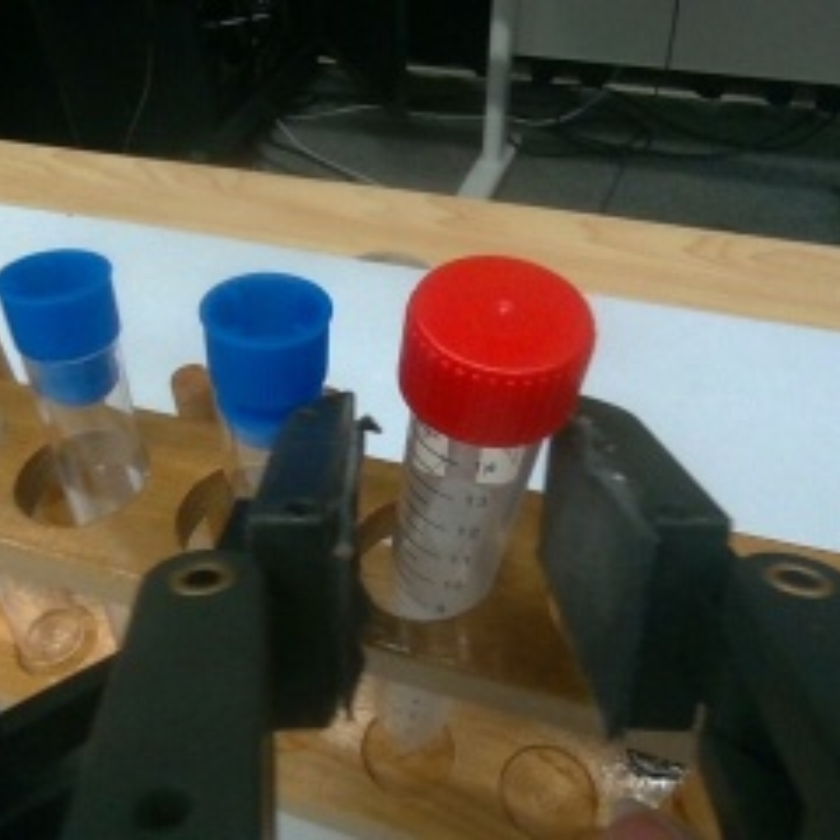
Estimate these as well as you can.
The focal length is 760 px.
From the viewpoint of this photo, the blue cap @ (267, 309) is 94 mm away.
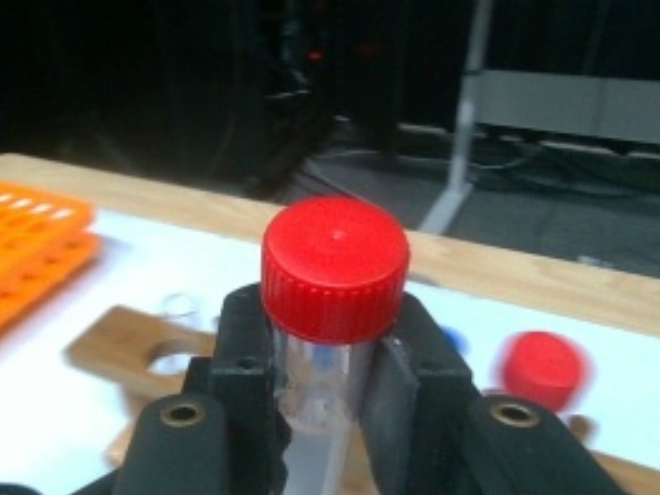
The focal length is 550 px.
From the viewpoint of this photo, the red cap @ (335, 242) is 80 mm away.
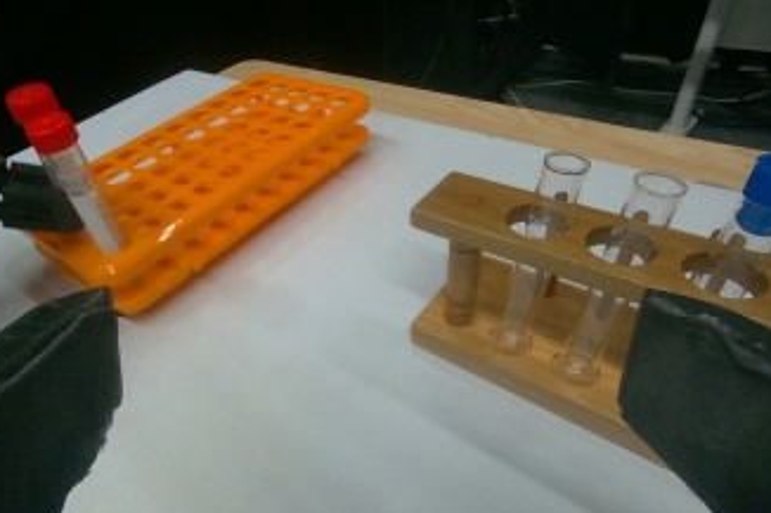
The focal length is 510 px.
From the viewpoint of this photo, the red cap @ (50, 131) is 228 mm away.
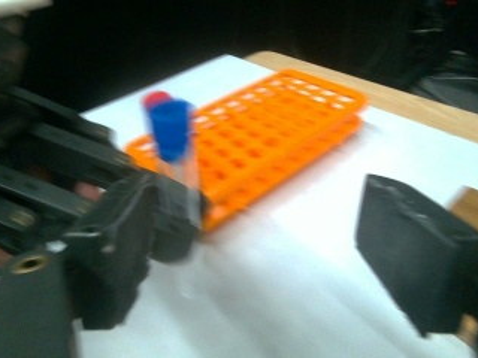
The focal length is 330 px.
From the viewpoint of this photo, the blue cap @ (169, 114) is 110 mm away.
